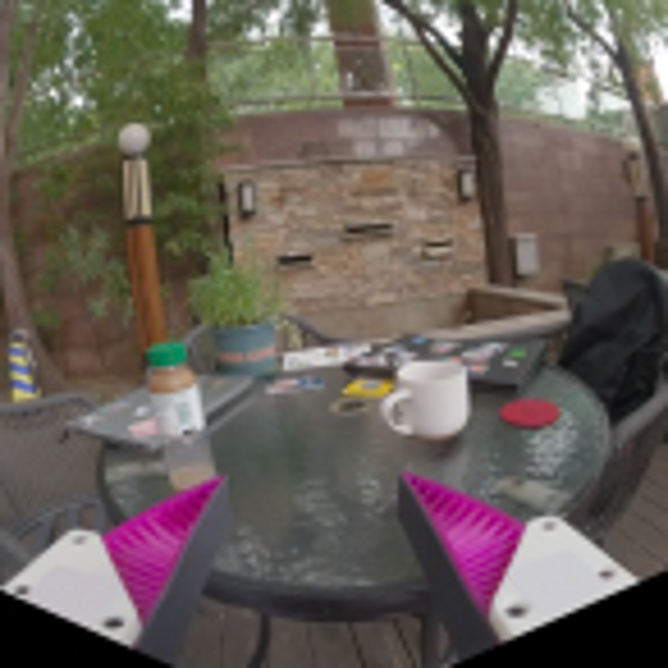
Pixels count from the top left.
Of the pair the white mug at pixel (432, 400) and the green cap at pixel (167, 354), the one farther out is the white mug.
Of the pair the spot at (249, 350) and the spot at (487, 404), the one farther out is the spot at (249, 350).
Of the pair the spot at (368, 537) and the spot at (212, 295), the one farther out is the spot at (212, 295).
